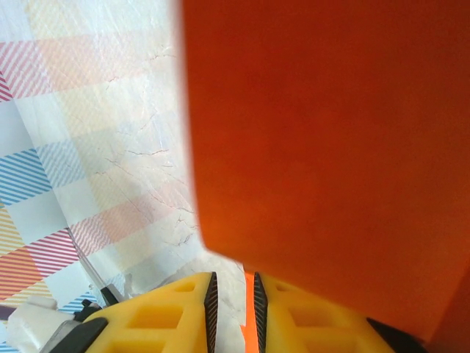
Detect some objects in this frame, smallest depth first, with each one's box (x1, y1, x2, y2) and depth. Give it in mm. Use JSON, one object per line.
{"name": "orange box", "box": [182, 0, 470, 340], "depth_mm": 56}
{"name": "clear plastic sheet", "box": [0, 0, 245, 352], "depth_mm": 222}

